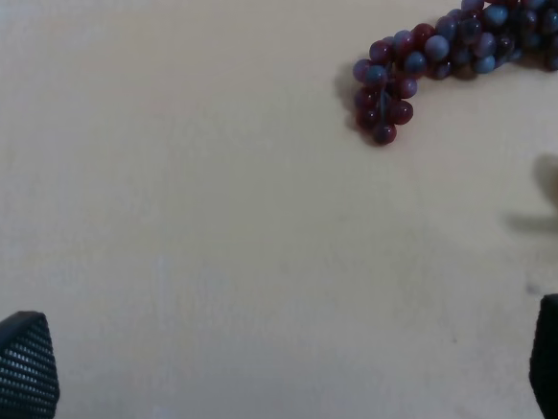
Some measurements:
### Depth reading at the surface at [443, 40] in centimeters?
45.7 centimeters.

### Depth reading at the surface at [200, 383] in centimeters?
35.8 centimeters.

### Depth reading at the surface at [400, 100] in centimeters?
46.4 centimeters.

